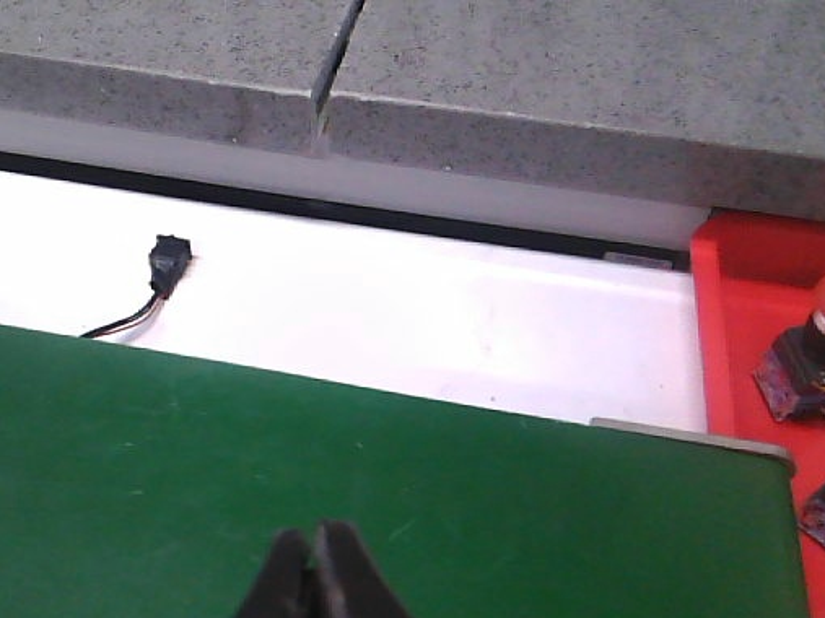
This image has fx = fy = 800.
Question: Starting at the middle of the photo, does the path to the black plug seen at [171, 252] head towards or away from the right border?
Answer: away from

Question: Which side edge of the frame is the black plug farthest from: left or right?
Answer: right

